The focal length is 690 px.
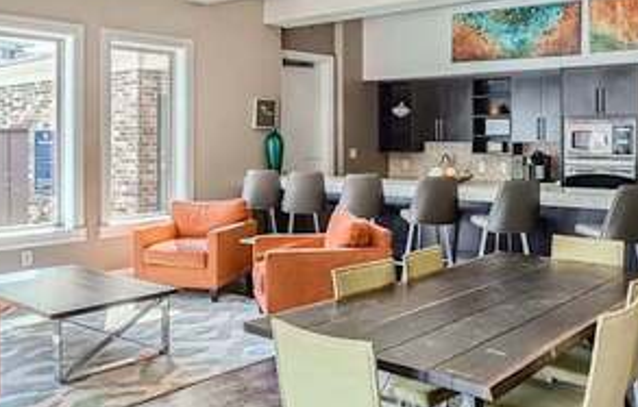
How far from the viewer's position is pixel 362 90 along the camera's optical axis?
879 centimetres

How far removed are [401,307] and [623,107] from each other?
5.13 m

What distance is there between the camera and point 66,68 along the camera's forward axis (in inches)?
239

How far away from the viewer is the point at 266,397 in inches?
145

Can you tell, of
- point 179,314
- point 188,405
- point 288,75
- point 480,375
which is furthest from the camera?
point 288,75

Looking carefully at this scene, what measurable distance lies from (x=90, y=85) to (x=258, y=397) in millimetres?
3665

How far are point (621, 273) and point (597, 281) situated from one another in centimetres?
32

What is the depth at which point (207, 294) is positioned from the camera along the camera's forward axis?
5.89 meters

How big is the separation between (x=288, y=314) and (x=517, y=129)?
5804 millimetres

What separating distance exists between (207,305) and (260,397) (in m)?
1.97

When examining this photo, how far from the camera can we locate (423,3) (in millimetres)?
6484

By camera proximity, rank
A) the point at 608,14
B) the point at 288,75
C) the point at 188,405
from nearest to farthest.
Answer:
the point at 188,405 → the point at 608,14 → the point at 288,75

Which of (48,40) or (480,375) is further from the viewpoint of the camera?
(48,40)

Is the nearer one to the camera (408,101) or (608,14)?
(608,14)

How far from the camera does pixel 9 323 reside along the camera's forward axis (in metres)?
5.13

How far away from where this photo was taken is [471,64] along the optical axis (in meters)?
7.80

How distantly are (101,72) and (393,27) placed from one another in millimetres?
3797

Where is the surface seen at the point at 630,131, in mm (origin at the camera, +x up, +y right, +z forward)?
(729, 3116, 6811)

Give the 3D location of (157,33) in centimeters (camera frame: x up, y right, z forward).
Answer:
(167, -157, 661)

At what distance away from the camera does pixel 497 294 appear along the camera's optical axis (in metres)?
2.93

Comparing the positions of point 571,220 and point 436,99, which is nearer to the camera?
point 571,220

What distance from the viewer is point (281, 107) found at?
7961mm

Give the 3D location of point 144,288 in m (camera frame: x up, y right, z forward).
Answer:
(-0.52, -1.09, 4.37)
